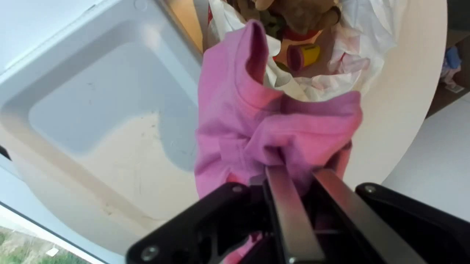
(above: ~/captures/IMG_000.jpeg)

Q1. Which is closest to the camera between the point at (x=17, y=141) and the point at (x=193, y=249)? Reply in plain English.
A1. The point at (x=193, y=249), by the look of it.

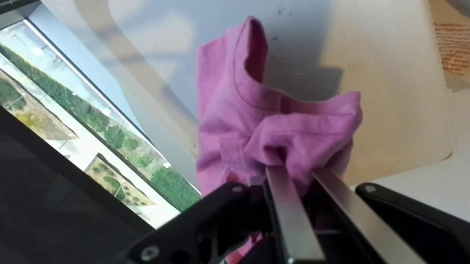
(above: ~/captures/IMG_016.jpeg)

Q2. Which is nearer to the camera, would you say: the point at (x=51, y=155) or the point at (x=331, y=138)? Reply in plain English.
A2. The point at (x=331, y=138) is closer to the camera.

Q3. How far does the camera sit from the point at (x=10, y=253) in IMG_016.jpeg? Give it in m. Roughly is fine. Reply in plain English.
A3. I'd estimate 0.75 meters.

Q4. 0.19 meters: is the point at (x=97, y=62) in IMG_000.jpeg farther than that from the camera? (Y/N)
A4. Y.

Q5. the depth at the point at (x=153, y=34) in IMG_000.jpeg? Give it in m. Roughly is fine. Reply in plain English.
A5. I'd estimate 0.32 meters.

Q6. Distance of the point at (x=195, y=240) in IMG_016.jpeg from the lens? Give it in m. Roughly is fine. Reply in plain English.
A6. I'd say 0.09 meters.

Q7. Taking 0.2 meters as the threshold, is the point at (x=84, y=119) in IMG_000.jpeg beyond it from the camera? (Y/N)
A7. Y.

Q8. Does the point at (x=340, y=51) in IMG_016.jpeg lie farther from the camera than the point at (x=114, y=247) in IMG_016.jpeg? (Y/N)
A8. N.

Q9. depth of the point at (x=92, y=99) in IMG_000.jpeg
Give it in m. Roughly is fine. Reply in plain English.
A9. The depth is 0.35 meters.

